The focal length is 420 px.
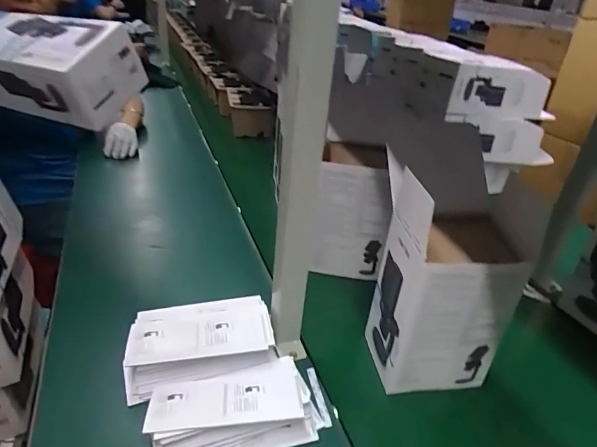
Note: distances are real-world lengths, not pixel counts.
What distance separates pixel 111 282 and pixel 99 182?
33.9cm

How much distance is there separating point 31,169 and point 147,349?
82.9 cm

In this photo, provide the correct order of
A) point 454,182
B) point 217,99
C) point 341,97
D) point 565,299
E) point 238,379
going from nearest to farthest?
point 238,379 → point 565,299 → point 454,182 → point 341,97 → point 217,99

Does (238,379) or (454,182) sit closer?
(238,379)

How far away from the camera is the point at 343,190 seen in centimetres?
69.5

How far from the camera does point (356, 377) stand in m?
0.847

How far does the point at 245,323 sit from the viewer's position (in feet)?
1.938

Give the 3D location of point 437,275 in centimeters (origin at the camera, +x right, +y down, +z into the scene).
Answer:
(15.9, 5.9, 46.5)

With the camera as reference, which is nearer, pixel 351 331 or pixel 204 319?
pixel 204 319

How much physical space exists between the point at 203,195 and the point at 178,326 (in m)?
0.707

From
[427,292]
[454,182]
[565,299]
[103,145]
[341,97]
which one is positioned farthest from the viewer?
[103,145]

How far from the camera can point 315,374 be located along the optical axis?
0.581 meters

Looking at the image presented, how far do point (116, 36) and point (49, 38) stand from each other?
0.096m

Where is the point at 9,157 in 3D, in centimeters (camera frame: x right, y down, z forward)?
(-74.7, -17.1, 111.8)

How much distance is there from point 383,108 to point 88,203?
0.823 m

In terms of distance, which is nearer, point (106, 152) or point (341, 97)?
point (341, 97)

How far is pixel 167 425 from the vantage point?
0.474 meters

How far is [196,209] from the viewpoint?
1.254 metres

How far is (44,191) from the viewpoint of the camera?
114.1 centimetres

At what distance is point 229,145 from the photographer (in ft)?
4.988

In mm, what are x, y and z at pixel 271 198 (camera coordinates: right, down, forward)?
(-101, -96, 1623)

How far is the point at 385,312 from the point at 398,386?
0.103 meters

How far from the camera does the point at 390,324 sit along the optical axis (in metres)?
0.564
